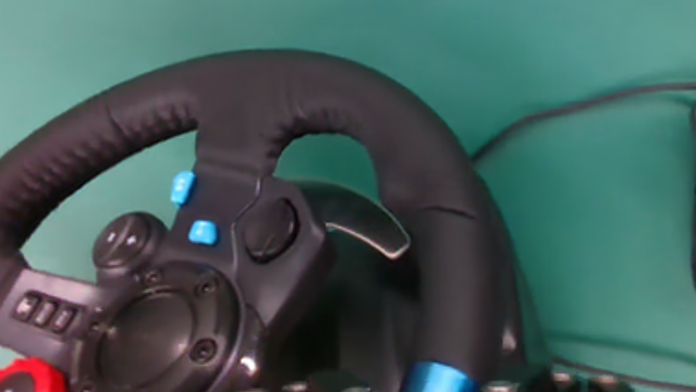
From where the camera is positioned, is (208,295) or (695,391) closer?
(208,295)

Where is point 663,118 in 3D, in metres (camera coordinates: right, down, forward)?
(0.165, -0.040, 0.420)

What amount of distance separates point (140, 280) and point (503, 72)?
0.708ft

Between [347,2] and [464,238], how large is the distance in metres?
0.213

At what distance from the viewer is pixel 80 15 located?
1.533ft

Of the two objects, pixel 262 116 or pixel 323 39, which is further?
pixel 323 39

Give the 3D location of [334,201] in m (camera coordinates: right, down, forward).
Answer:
(-0.005, 0.002, 0.324)

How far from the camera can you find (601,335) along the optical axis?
44.5 cm

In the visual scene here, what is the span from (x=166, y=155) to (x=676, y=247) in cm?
28.3

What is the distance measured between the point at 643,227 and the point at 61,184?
28.7 cm

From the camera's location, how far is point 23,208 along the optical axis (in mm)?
373

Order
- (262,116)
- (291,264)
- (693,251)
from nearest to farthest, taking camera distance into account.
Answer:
1. (291,264)
2. (262,116)
3. (693,251)

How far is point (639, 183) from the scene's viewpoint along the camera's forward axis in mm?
428

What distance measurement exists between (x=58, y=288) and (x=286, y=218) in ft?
0.317

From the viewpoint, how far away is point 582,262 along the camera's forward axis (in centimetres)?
44.0

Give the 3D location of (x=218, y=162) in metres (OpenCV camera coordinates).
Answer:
(-0.050, -0.013, 0.332)

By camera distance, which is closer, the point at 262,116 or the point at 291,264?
the point at 291,264

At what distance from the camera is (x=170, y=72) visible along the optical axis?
0.360 metres

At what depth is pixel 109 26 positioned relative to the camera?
0.465m

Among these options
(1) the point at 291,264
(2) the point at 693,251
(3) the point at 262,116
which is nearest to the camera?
(1) the point at 291,264

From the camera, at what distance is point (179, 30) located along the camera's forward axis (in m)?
0.459

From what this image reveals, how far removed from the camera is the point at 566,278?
443 millimetres

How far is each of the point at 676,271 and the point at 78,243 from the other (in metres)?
0.333
